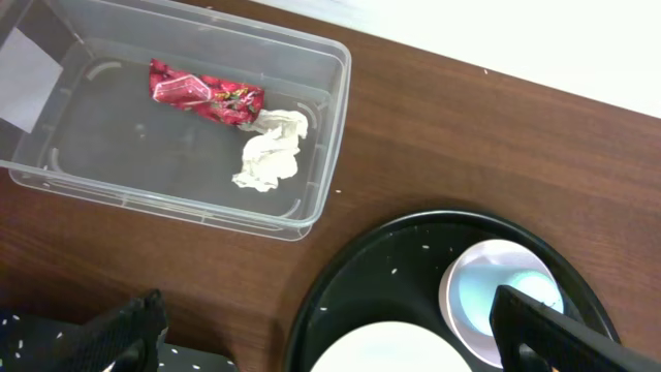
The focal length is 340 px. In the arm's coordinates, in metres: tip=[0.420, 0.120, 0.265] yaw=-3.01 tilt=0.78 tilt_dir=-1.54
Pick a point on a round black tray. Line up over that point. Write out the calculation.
Round black tray: pixel (375, 285)
Where the gripper would land: (303, 299)
Gap right in the picture ≈ 0.078 m
Gap up in the picture ≈ 0.014 m
Picture right, in the arm's axes = (cos(yaw), sin(yaw)) = (cos(-3.01), sin(-3.01)) = (-0.991, -0.131)
Picture up, in the arm's axes = (-sin(yaw), cos(yaw)) = (0.131, -0.991)
Move = gap right × picture right + gap up × picture up = 0.078 × (-0.991, -0.131) + 0.014 × (0.131, -0.991) = (-0.075, -0.024) m
New position = tip + move = (0.420, 0.120) + (-0.075, -0.024) = (0.345, 0.096) m
Distance to move = √((-0.075)² + (-0.024)²) = 0.079 m
Already lined up (within 0.02 m)? 0.079 ≥ 0.02, so no
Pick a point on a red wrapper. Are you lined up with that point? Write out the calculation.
Red wrapper: pixel (225, 101)
Where the gripper would land: (303, 299)
Gap right in the picture ≈ -0.097 m
Gap up in the picture ≈ 0.212 m
Picture right, in the arm's axes = (cos(yaw), sin(yaw)) = (cos(-3.01), sin(-3.01)) = (-0.991, -0.131)
Picture up, in the arm's axes = (-sin(yaw), cos(yaw)) = (0.131, -0.991)
Move = gap right × picture right + gap up × picture up = -0.097 × (-0.991, -0.131) + 0.212 × (0.131, -0.991) = (0.124, -0.197) m
New position = tip + move = (0.420, 0.120) + (0.124, -0.197) = (0.544, -0.077) m
Distance to move = √(0.124² + (-0.197)²) = 0.233 m
Lined up (within 0.02 m)? 0.233 ≥ 0.02, so no
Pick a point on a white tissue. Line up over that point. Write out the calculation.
White tissue: pixel (272, 148)
Where the gripper would land: (303, 299)
Gap right in the picture ≈ -0.040 m
Gap up in the picture ≈ 0.155 m
Picture right, in the arm's axes = (cos(yaw), sin(yaw)) = (cos(-3.01), sin(-3.01)) = (-0.991, -0.131)
Picture up, in the arm's axes = (-sin(yaw), cos(yaw)) = (0.131, -0.991)
Move = gap right × picture right + gap up × picture up = -0.040 × (-0.991, -0.131) + 0.155 × (0.131, -0.991) = (0.060, -0.148) m
New position = tip + move = (0.420, 0.120) + (0.060, -0.148) = (0.480, -0.028) m
Distance to move = √(0.060² + (-0.148)²) = 0.160 m
Already lined up (within 0.02 m)? 0.160 ≥ 0.02, so no
